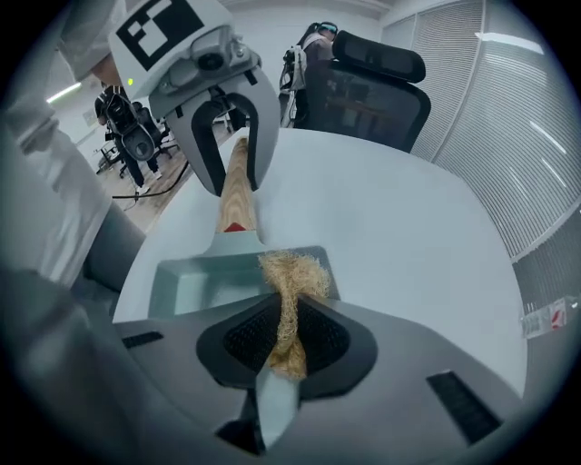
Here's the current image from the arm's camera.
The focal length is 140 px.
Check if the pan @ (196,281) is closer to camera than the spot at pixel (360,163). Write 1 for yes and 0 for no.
1
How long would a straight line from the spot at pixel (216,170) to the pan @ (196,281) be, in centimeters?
About 12 centimeters apart.
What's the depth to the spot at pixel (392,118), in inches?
Looks like 14 inches.
